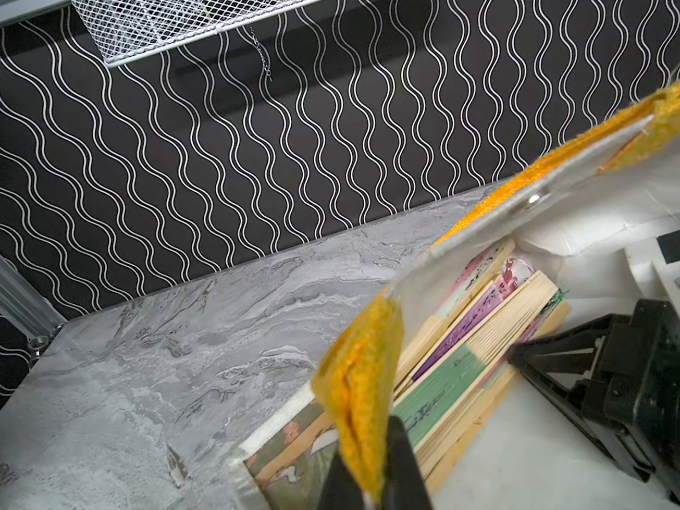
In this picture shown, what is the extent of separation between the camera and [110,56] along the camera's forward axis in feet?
1.152

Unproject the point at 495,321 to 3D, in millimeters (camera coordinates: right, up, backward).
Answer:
(107, -42, -231)

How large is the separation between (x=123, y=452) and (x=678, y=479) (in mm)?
455

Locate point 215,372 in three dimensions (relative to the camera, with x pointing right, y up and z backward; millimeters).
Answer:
(-141, -126, -434)

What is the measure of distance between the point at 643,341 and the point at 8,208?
75.6 cm

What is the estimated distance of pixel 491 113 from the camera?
1.691 ft

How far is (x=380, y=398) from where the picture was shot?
3.18 inches

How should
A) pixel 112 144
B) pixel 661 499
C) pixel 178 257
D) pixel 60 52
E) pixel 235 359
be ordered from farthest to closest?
pixel 178 257 → pixel 112 144 → pixel 60 52 → pixel 235 359 → pixel 661 499

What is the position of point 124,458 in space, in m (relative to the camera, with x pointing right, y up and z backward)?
(-0.211, -0.188, -0.386)

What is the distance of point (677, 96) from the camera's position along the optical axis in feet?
0.327

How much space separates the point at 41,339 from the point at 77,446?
0.300 m

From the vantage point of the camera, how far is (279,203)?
58.0cm

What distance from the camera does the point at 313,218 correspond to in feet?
1.945

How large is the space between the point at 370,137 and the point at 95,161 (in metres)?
0.399

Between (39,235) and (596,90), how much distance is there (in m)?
0.897

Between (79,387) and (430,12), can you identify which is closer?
(430,12)

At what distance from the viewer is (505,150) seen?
0.545 metres

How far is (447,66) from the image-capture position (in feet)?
1.581

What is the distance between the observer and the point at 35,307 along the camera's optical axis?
0.631 meters

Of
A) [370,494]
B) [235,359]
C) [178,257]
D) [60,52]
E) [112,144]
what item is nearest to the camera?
[370,494]

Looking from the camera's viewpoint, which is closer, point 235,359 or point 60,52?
point 235,359

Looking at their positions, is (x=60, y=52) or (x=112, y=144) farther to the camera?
(x=112, y=144)

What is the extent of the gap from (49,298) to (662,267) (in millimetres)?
817
